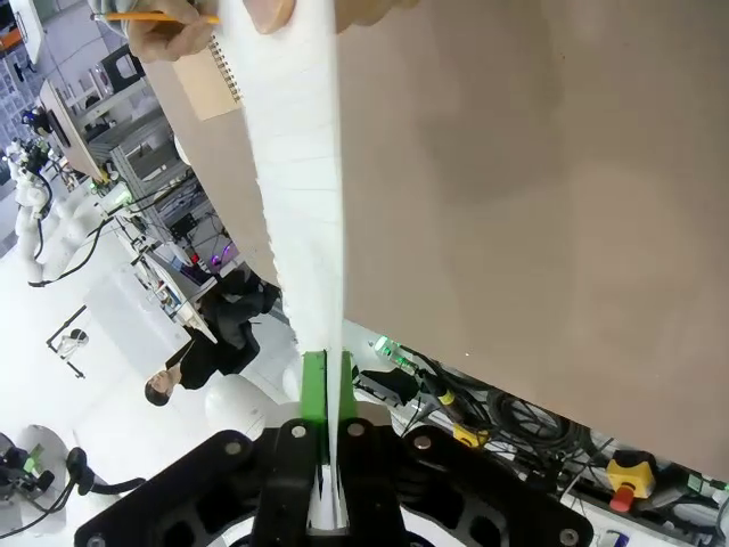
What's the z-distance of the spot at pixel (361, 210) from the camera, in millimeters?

410 millimeters.

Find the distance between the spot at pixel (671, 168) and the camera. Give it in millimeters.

178 millimeters.

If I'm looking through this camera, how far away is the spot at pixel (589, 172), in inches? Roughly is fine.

9 inches.

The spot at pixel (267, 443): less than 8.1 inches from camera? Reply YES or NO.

YES.

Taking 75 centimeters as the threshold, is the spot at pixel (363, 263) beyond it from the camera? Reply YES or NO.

NO.

